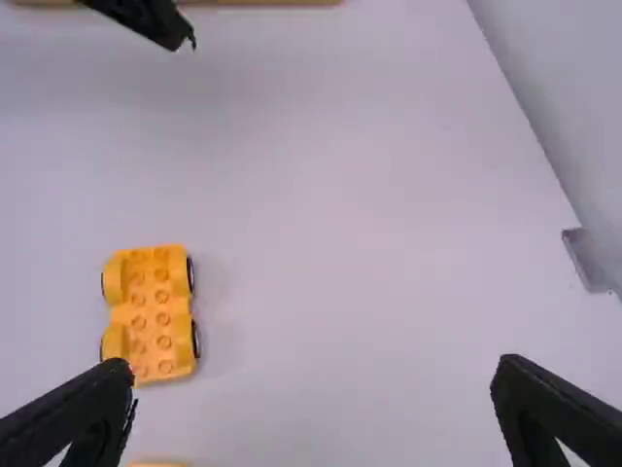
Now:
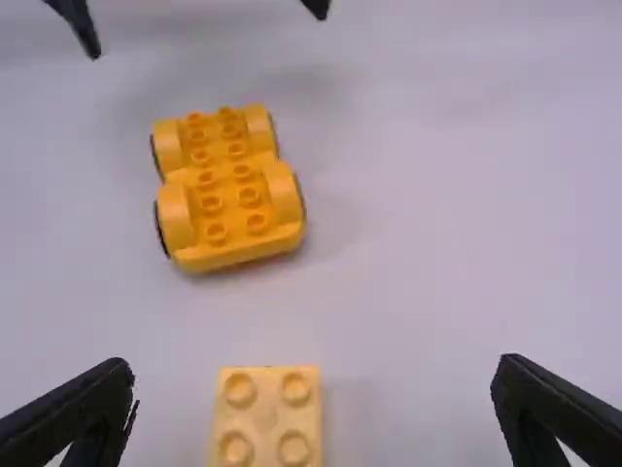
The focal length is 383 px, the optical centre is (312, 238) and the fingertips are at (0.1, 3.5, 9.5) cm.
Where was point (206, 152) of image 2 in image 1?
[140, 293]
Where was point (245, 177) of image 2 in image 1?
[163, 324]
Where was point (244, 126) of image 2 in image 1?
[168, 272]
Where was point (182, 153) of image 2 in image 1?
[122, 293]
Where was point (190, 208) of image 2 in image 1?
[124, 349]
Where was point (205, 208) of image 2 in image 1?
[134, 347]
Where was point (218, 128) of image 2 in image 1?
[150, 271]
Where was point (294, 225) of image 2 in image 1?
[187, 367]
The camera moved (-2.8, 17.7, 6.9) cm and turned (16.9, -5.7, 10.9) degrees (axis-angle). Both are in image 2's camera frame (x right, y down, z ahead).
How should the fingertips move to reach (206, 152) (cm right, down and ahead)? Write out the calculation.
Same point in image 1: (140, 293)
Lens distortion: small
With the camera's turn undone = (140, 293) rotated by (-16.9, 5.7, -10.9) degrees = (194, 443)
Shift in y = 443 - 152 = 291 px
Pixels from centre = 443 - 238 = 205 px
Depth = (focal length * move down - pixels from centre * move ahead) / shift = (383 * 17.7 - 205 * 6.9) / 291 = (6779.1 - 1414.5) / 291 = 5364.6 / 291 = 18.4 cm
Right of the camera = (x - centre x) * depth / focal length = (206 - 312) * 18.4 / 383 = -5.1 cm
Down from the camera = (y - centre y) * depth / focal length = (152 - 238) * 18.4 / 383 = -4.1 cm
From the fingertips = (right, down, depth) - fingertips = (-5.1, -4.1, 18.4) - (0.1, 3.5, 9.5) = (-5.2, -7.6, 8.9) cm
Would the fingertips close on that exact spot? no
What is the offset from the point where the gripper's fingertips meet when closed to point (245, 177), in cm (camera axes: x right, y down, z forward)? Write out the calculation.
Same point in image 1: (163, 324)
Lens distortion: small
With the camera's turn undone = (163, 324) rotated by (-16.9, 5.7, -10.9) degrees = (221, 476)
Shift in y = 476 - 177 = 299 px
Pixels from centre = 476 - 238 = 238 px
Depth = (focal length * move down - pixels from centre * move ahead) / shift = (383 * 17.7 - 238 * 6.9) / 299 = (6779.1 - 1642.2) / 299 = 5136.9 / 299 = 17.2 cm
Right of the camera = (x - centre x) * depth / focal length = (245 - 312) * 17.2 / 383 = -3.0 cm
Down from the camera = (y - centre y) * depth / focal length = (177 - 238) * 17.2 / 383 = -2.7 cm
From the fingertips = (right, down, depth) - fingertips = (-3.0, -2.7, 17.2) - (0.1, 3.5, 9.5) = (-3.1, -6.2, 7.7) cm
Would the fingertips close on that exact spot? no
